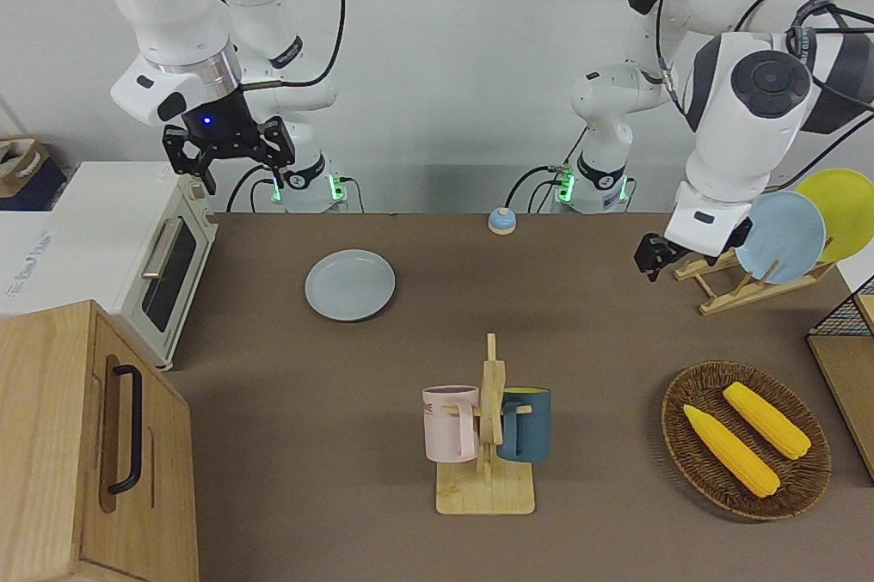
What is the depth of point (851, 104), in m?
0.536
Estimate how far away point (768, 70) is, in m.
0.487
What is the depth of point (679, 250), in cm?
71.5
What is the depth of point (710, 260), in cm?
77.9
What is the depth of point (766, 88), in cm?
48.2
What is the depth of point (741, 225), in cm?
70.1
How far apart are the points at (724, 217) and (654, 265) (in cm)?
16.1
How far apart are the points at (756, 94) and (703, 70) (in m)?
0.099
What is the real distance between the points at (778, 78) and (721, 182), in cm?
11.3
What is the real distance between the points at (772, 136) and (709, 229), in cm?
12.1
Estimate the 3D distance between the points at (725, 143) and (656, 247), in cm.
19.4
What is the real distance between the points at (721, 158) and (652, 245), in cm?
17.6
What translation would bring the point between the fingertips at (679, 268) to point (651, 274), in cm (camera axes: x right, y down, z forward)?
-4.9, 1.0, -2.1
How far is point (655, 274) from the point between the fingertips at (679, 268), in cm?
5.5
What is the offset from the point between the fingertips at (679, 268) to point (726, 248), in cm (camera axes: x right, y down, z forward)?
4.6, -2.5, -4.9
